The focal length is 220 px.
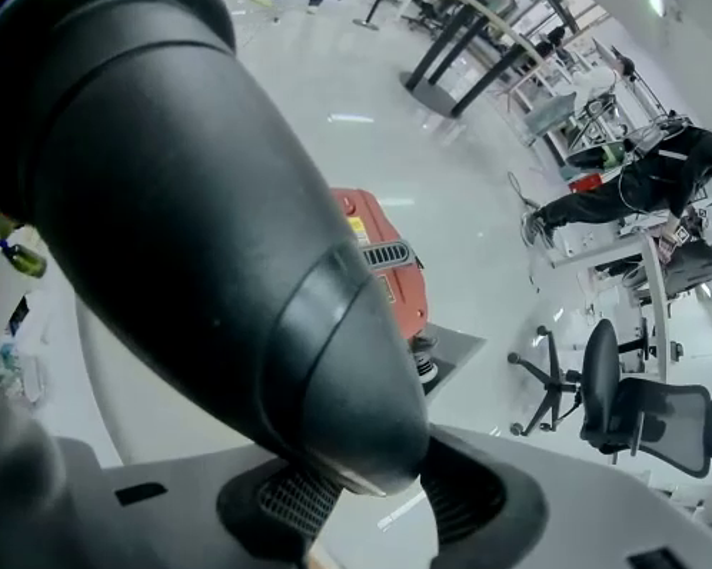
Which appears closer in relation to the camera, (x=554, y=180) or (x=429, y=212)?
(x=429, y=212)

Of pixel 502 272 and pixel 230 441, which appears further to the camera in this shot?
pixel 502 272

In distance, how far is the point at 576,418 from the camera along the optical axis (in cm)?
102.2

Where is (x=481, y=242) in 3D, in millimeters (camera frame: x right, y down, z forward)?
(667, -249, 1062)

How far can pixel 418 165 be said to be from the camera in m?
1.072

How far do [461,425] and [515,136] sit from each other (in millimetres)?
3015

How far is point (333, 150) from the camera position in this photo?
91.2cm

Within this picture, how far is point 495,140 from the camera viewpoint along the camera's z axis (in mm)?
1637

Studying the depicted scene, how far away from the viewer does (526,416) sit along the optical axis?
84.0 centimetres

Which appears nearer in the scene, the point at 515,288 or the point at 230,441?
the point at 230,441

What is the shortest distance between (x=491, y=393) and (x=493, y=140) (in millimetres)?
2125

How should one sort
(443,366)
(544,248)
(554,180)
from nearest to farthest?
1. (443,366)
2. (544,248)
3. (554,180)

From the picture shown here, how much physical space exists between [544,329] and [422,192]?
3.528ft

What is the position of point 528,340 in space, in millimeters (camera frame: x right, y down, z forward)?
(997, 299, 991)

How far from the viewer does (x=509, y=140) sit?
1816mm

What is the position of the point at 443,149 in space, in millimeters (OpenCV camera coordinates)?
(524, -874, 1222)

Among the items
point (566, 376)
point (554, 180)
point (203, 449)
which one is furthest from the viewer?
point (554, 180)

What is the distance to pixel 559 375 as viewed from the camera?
2.626ft

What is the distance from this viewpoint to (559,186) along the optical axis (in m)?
2.113

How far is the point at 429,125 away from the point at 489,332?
4.470ft

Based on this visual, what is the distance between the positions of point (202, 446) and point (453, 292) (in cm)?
107.1

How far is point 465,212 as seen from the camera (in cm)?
109.0

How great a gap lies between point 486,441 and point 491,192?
1.634 meters
